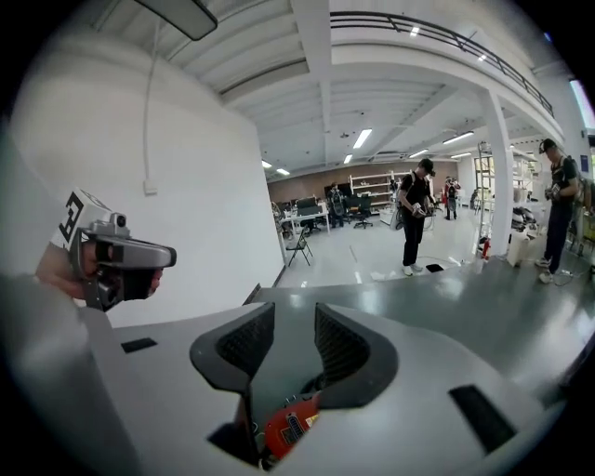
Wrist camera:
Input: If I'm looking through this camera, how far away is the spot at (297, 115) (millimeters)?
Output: Depth: 2175mm.
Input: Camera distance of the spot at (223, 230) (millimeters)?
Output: The spot at (223, 230) sits about 1316mm away.
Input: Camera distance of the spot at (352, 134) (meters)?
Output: Depth: 3.219m.
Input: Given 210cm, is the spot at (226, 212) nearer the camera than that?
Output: yes
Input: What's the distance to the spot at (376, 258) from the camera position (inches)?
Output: Somewhere near 99.9in.
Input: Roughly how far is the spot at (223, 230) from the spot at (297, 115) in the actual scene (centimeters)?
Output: My estimate is 248.2cm.
